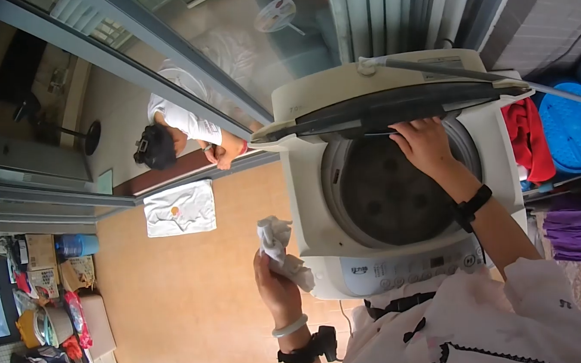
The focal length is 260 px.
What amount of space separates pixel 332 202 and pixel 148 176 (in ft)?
5.163

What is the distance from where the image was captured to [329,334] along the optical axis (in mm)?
393

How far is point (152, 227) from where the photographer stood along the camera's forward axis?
166.7 centimetres

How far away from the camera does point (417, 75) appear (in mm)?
485

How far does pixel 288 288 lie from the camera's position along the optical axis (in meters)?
0.418

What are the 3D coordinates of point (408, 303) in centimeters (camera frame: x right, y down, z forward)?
(19.3, 20.4, 37.5)

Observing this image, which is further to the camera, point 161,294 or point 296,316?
point 161,294

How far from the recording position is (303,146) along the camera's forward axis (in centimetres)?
58.9

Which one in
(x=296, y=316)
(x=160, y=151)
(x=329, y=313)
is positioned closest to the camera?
(x=296, y=316)

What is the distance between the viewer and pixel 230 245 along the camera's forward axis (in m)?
1.527

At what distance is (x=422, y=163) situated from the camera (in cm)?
39.6

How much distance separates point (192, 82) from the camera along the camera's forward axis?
890 millimetres

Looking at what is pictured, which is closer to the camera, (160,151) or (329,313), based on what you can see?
(160,151)

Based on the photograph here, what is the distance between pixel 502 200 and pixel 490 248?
0.209 meters

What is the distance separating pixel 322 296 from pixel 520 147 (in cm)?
63.5

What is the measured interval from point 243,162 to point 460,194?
1254 millimetres

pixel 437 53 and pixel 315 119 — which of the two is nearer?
pixel 315 119

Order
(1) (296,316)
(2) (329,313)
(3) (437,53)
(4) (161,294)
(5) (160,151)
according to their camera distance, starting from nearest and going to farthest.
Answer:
(1) (296,316) → (3) (437,53) → (5) (160,151) → (2) (329,313) → (4) (161,294)

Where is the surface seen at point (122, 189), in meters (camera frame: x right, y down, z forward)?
(-1.344, 0.042, 1.790)

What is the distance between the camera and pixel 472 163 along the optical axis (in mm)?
526

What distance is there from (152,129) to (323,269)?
87.8 cm

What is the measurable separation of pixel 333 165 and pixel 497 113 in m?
0.418

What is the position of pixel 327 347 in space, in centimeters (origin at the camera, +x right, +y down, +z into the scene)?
(5.5, 28.9, 39.1)
